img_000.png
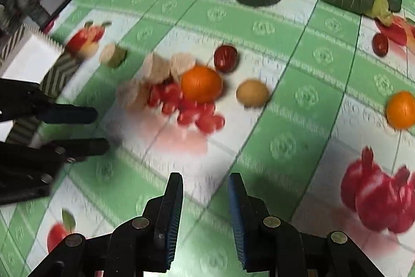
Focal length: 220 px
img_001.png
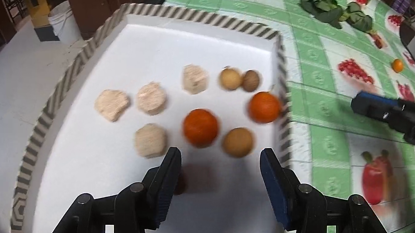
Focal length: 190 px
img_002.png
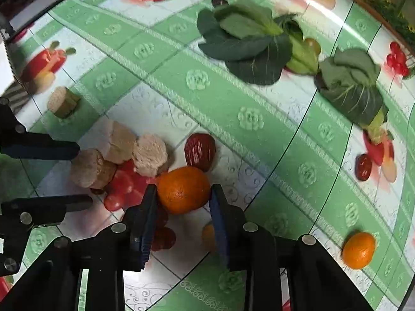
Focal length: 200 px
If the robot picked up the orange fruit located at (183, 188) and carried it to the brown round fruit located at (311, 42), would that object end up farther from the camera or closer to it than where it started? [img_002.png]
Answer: farther
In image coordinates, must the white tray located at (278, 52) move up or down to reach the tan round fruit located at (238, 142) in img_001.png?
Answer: down
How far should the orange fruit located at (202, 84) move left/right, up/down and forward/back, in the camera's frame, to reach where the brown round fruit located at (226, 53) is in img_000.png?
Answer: right 0.021 meters; up 0.032 meters; forward 0.020 meters
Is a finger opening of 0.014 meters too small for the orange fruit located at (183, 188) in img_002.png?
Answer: yes
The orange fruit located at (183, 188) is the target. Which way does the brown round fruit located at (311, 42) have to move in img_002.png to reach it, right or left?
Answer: left
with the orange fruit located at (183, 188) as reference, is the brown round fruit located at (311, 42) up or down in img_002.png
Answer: up
